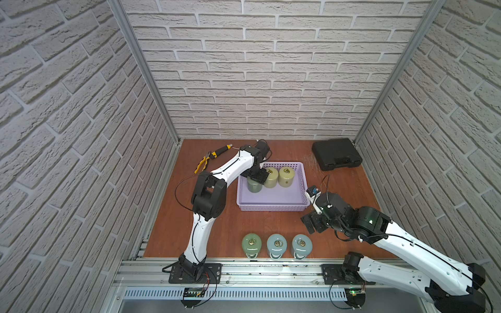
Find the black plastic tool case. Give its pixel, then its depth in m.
(337, 153), 1.088 m
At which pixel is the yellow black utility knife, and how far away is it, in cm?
(214, 154), 112.9 cm
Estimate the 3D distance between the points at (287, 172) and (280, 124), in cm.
35.3
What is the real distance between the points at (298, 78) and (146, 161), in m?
0.862
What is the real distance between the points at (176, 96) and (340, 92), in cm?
88.6
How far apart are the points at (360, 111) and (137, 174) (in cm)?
122.2
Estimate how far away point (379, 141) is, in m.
1.044
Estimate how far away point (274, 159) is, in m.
1.130
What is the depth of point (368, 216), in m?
0.498
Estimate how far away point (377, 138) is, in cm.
106.0
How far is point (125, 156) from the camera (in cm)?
78.5
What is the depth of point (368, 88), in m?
0.985
